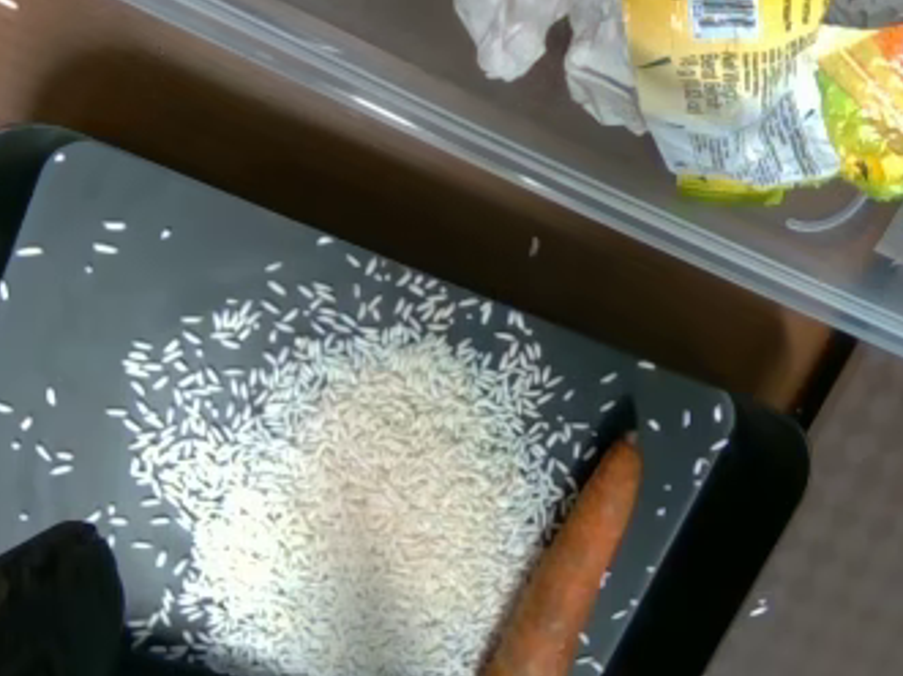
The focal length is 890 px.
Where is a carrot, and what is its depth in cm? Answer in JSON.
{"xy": [533, 655], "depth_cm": 31.1}
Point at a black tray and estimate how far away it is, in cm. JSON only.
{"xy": [42, 181], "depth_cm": 26.6}
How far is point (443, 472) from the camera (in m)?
0.310
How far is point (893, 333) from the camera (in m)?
0.221
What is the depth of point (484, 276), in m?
0.299
